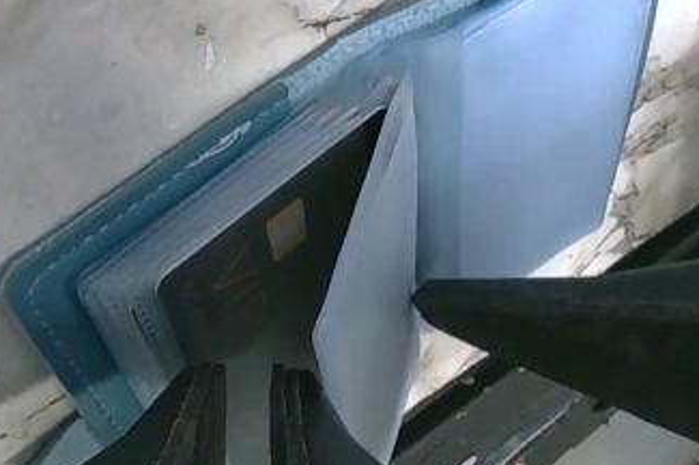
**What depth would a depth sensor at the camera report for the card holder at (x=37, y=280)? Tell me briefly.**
12.9 centimetres or so.

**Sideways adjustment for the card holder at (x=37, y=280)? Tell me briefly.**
About 3.2 centimetres left, I think.

